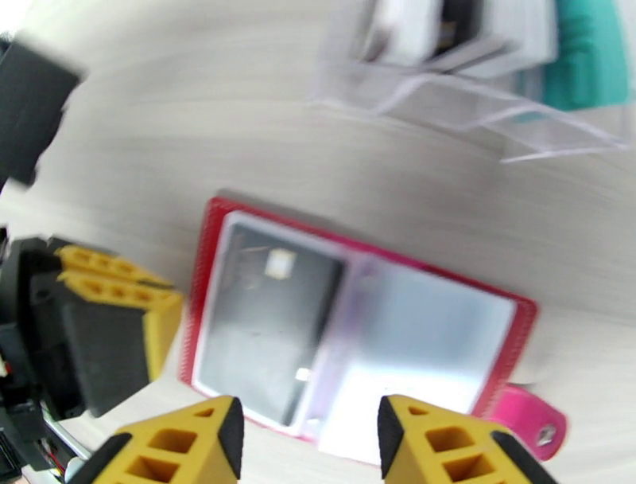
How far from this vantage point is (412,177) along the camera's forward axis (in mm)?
133

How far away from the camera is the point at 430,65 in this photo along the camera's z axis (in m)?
0.083

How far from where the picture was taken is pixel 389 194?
0.447 feet

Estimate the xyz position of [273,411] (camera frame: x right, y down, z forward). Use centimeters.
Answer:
(-2.1, 8.5, 15.7)

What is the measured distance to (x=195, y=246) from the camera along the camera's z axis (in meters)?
0.162

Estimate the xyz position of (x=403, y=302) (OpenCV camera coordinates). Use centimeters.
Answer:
(3.7, 2.4, 13.7)

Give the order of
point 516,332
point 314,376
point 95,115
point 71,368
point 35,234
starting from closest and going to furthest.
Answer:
point 71,368
point 516,332
point 314,376
point 95,115
point 35,234

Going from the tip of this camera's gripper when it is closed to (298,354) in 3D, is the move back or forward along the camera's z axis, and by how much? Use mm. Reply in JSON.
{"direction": "forward", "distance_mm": 61}

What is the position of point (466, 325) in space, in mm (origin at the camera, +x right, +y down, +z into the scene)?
(65, 33, 130)

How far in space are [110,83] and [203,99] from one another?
0.094m

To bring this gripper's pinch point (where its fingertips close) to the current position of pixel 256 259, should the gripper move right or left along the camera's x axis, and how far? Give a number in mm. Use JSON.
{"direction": "left", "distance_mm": 29}

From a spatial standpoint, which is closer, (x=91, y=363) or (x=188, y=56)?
(x=91, y=363)

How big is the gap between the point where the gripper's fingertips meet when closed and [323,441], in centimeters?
7.9

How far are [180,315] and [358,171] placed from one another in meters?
0.103

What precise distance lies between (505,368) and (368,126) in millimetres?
124

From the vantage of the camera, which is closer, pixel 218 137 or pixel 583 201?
pixel 583 201

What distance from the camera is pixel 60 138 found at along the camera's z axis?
19.5 cm

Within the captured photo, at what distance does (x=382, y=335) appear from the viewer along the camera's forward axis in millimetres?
140

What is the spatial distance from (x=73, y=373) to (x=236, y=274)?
9.1cm

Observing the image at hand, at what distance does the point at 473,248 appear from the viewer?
0.128m

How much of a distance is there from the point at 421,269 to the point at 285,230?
61 millimetres

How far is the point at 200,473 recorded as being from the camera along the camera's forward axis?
2.07 inches

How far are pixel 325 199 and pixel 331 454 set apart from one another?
5.11 inches

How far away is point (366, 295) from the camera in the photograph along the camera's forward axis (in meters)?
0.141

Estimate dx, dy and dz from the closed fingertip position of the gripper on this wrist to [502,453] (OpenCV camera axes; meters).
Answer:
(0.038, -0.005, -0.038)

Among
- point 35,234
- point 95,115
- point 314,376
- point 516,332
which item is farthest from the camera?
point 35,234

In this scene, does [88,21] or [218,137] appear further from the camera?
[88,21]
